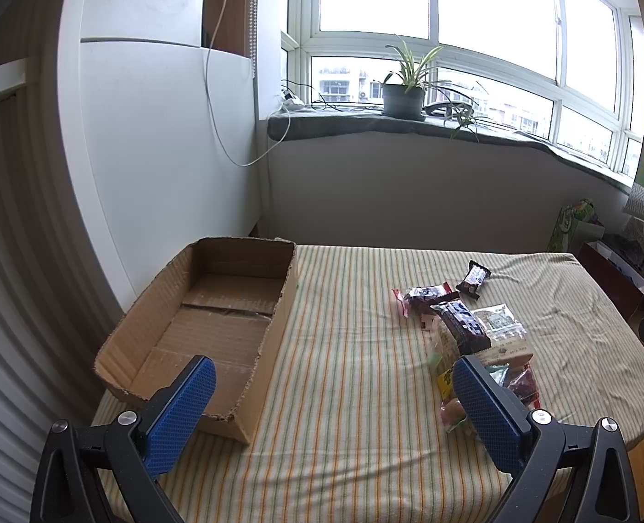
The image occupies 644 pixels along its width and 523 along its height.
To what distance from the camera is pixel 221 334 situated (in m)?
0.32

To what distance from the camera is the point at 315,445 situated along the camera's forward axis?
209mm

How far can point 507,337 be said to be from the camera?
0.26 m

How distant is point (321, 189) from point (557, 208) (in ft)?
2.90

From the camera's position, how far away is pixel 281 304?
0.966ft

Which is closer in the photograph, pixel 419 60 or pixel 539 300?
pixel 539 300

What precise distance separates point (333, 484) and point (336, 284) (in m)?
0.27

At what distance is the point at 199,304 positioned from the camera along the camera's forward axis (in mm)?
357

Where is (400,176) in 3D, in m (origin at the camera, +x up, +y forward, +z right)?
(0.259, 0.805, 0.232)

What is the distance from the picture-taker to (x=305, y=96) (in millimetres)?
1229

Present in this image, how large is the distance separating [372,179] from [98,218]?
0.73 meters

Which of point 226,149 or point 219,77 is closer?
point 219,77

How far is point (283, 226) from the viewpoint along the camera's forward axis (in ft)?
3.12

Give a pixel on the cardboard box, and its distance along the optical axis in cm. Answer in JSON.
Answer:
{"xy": [211, 319], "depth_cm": 33.8}

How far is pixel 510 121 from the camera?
1.28 m

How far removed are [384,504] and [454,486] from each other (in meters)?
0.06

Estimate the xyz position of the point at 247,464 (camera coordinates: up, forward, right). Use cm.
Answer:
(-17.2, 19.0, -6.7)

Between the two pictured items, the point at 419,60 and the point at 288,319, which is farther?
the point at 419,60
